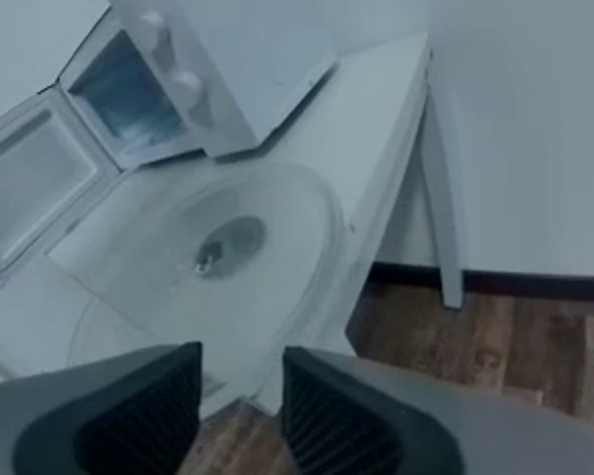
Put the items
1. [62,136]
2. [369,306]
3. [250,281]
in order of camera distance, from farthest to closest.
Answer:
1. [369,306]
2. [62,136]
3. [250,281]

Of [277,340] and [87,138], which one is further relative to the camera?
[87,138]

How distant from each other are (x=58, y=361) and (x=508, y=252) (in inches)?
48.05

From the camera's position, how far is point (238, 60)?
0.951 feet

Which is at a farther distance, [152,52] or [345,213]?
[152,52]

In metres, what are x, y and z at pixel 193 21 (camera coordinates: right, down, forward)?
(-0.093, -0.205, 0.238)

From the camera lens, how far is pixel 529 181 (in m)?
0.584

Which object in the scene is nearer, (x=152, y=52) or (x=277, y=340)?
(x=277, y=340)

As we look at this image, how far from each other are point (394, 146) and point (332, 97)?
170 millimetres

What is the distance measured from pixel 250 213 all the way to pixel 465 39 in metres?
0.486

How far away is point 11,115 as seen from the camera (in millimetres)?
376

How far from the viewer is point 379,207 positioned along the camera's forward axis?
255 millimetres

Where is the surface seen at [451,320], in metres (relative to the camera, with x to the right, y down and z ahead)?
(0.455, 0.248, 0.889)

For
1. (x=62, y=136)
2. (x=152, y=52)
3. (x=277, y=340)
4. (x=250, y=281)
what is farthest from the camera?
(x=62, y=136)

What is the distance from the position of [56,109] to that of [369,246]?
60.3 centimetres

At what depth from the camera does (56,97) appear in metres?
0.441

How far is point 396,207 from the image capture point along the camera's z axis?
807mm

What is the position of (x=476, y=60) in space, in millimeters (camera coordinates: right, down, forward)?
(322, -292, 459)

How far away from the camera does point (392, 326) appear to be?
3.130 ft

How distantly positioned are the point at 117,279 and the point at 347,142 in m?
0.271

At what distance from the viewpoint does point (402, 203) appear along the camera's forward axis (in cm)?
78.5

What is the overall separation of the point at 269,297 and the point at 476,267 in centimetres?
83.0

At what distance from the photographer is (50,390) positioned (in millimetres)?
60
